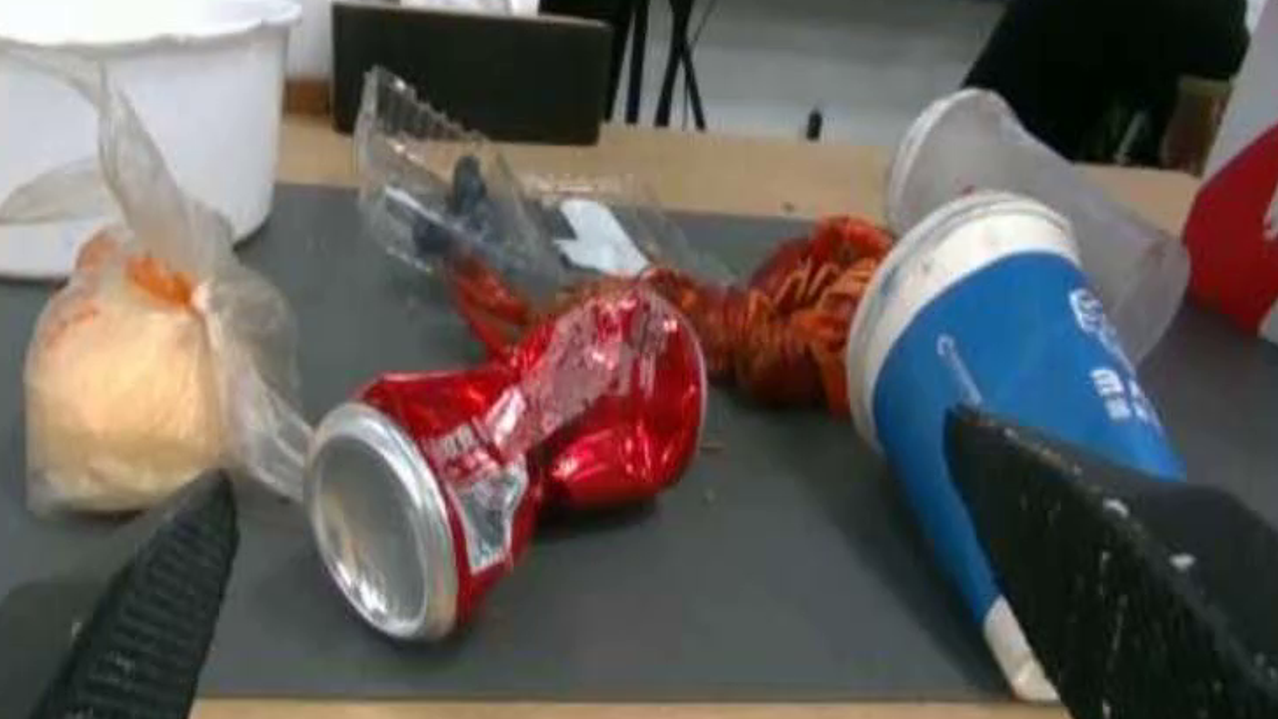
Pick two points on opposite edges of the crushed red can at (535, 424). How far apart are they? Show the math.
Real span ≈ 13.3 cm
Edge pixels: (325, 564), (687, 323)
Span in the image = √((687 − 325)² + (564 − 323)²) = 435 px
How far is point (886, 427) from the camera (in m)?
0.303
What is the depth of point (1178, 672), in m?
0.078
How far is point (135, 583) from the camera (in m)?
0.091
